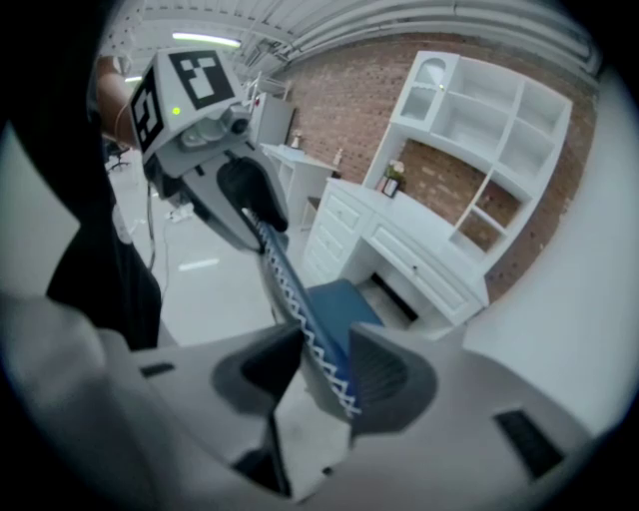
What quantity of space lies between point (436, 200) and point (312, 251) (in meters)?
1.05

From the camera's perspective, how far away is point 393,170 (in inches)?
40.25

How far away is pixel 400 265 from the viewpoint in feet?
2.06

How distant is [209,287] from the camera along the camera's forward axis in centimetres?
83.5

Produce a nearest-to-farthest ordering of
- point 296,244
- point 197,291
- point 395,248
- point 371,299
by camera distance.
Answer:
point 395,248 < point 197,291 < point 371,299 < point 296,244

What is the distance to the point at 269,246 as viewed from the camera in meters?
0.14

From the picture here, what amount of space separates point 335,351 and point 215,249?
1357mm

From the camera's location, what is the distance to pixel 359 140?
1335 millimetres

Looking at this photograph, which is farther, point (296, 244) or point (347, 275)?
point (296, 244)

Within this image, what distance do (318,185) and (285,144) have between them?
1.58 meters

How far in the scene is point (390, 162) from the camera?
1040 millimetres

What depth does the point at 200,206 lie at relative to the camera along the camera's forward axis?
0.10 meters

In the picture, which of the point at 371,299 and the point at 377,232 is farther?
the point at 371,299

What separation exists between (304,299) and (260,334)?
0.04 metres

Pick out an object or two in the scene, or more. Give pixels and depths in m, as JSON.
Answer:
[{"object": "tabletop", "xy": [424, 235], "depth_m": 0.637}, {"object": "floor", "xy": [190, 298], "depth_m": 0.728}]

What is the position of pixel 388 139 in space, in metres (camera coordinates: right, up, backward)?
(0.472, 0.817, -0.888)

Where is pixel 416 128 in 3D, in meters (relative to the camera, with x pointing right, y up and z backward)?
(0.577, 0.765, -0.679)

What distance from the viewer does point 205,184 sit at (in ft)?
0.32
